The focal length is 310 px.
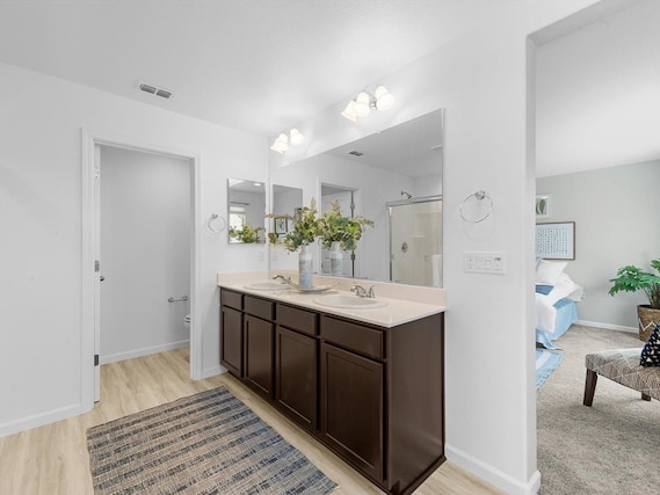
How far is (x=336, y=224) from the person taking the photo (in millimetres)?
2429

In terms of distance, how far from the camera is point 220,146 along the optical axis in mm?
3003

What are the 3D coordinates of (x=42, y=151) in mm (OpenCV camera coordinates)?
(-1959, -657, 2150)

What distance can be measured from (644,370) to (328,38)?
2790mm

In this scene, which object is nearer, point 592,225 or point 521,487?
point 521,487

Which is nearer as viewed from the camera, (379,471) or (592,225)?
(379,471)

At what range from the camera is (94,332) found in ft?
7.97

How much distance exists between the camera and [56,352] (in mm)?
2209

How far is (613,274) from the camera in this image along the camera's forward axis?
4.41 metres

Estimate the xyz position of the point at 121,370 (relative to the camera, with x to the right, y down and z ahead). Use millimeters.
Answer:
(-2026, 1194, 3054)

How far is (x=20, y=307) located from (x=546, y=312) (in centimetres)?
471

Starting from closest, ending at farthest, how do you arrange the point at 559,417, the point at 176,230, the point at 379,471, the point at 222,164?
the point at 379,471, the point at 559,417, the point at 222,164, the point at 176,230

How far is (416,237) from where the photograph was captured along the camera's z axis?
200 centimetres

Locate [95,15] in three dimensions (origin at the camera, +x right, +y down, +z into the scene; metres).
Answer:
(-1.19, -1.18, 1.60)

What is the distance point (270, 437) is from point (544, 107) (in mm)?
3307

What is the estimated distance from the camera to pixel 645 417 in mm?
2099

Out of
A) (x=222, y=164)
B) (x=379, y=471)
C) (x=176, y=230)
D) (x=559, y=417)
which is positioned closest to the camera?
(x=379, y=471)

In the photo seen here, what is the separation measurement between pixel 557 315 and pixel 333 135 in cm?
351

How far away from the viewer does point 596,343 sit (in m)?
3.78

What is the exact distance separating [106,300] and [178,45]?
2.64 metres

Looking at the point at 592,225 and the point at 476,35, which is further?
the point at 592,225

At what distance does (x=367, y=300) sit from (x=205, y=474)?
1.29m

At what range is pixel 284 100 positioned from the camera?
251cm
